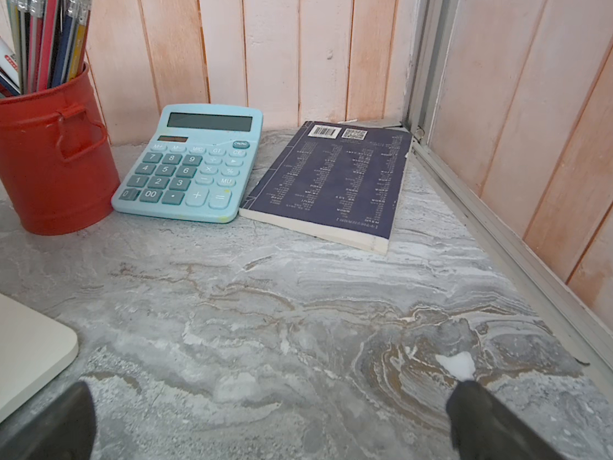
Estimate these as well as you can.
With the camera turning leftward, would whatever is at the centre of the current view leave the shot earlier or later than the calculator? earlier
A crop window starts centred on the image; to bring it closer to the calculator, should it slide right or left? left
